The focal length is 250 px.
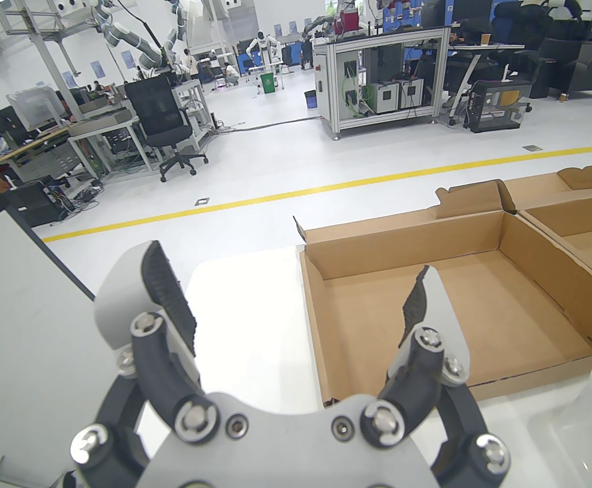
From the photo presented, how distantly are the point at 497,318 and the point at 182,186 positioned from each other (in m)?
2.848

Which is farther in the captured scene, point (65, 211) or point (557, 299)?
point (65, 211)

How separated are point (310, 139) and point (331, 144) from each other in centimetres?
35.0

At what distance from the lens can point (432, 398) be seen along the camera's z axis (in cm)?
6.6

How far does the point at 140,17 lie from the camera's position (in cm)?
322.0

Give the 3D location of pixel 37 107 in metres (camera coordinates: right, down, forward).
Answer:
(-3.199, -1.710, 2.803)

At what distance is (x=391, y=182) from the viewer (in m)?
2.021

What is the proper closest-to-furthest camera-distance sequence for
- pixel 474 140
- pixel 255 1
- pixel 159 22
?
pixel 474 140
pixel 159 22
pixel 255 1

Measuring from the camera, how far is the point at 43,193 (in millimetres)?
2427

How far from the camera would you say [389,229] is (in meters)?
0.386

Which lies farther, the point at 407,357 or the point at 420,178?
the point at 420,178

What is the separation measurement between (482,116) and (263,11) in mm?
4956

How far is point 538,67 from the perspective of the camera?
8.084 feet

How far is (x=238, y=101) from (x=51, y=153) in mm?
3418

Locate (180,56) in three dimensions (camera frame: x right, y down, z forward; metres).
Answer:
(-1.836, -3.001, 3.878)

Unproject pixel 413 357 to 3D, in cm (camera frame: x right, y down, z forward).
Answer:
(3.6, 3.5, 7.4)

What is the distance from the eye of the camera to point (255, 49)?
5.668 meters

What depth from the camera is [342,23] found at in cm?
260.0

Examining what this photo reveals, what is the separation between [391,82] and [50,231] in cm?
396.2

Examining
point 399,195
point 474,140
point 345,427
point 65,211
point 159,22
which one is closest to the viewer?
point 345,427

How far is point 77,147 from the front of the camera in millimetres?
3016

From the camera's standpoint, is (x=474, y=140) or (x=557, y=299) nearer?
(x=557, y=299)

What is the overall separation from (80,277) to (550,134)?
4.294 meters
